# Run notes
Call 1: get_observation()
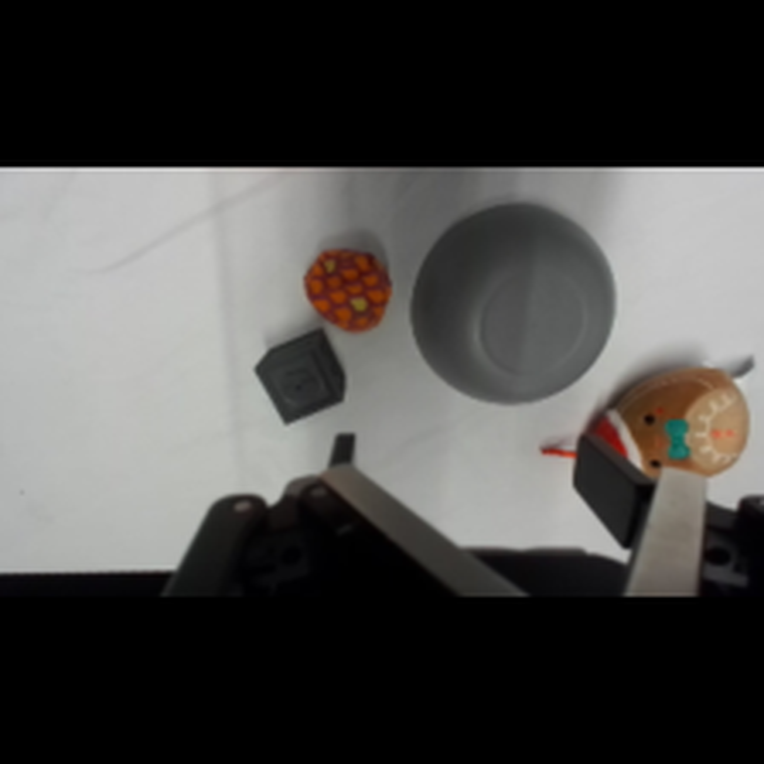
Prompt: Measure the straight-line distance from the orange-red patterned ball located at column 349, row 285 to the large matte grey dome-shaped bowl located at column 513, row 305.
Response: about 12.6 cm

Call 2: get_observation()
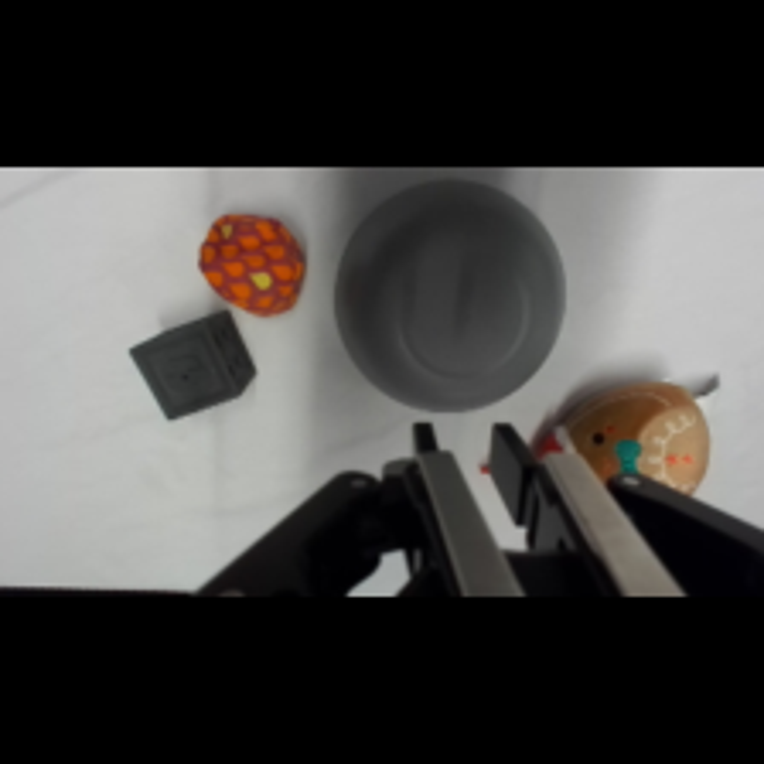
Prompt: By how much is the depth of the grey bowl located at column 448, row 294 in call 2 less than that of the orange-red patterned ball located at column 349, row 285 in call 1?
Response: 5.8 cm

